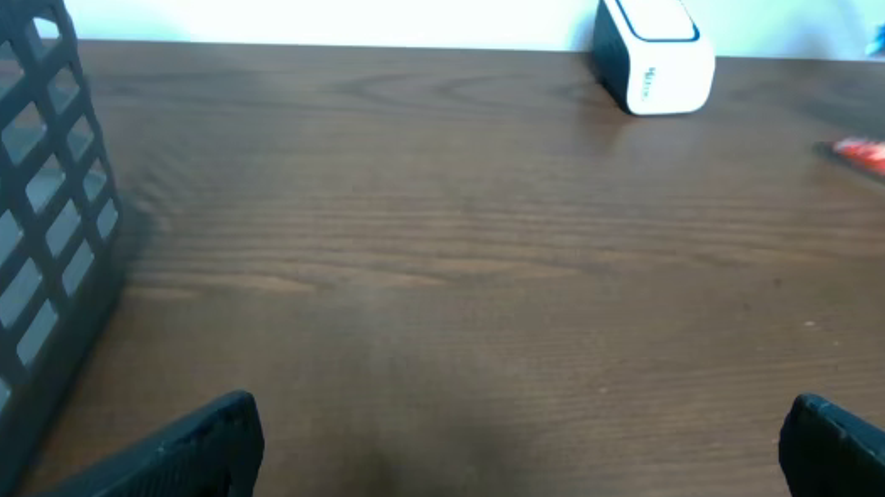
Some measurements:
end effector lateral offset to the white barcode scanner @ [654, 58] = Right 4.7 in.
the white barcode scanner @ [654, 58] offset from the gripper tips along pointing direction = 16.9 in.
